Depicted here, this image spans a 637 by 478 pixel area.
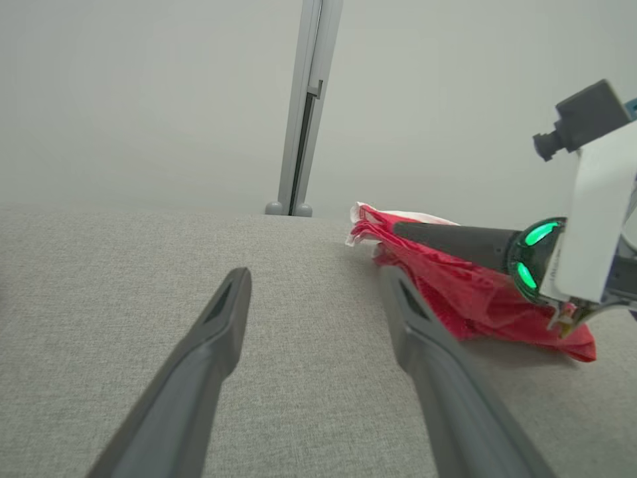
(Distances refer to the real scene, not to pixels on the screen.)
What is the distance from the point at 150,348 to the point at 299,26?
60.0cm

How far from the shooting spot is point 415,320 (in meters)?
0.081

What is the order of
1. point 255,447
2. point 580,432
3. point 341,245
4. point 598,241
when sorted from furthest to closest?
point 341,245, point 580,432, point 255,447, point 598,241

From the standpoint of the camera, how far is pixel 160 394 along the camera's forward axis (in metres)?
0.060

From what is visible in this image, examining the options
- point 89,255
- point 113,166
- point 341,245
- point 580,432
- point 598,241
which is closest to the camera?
point 598,241

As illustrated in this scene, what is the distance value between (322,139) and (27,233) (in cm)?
54.0

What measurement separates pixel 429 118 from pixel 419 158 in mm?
90

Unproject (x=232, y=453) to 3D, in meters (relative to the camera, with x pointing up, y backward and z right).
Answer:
(-0.109, -0.159, -0.044)

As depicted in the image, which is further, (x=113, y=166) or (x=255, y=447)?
(x=113, y=166)

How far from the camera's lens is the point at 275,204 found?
76.1cm

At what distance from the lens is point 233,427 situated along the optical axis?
16.9 centimetres

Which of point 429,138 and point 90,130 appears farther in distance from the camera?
point 429,138

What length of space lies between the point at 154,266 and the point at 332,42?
21.43 inches

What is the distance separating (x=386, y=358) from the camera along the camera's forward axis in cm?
22.8

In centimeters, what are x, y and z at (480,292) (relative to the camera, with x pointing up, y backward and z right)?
(-3.8, -22.5, 11.4)

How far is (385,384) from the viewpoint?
21.0 centimetres

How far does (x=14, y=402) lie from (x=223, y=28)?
0.606m

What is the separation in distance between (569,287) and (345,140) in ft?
2.051

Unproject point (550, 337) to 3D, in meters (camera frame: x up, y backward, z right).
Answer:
(-0.075, -0.237, 0.176)

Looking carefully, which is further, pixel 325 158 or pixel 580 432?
pixel 325 158

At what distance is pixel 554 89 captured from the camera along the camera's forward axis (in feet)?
2.445

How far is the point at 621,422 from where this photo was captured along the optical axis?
0.709ft

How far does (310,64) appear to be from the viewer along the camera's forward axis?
2.073ft
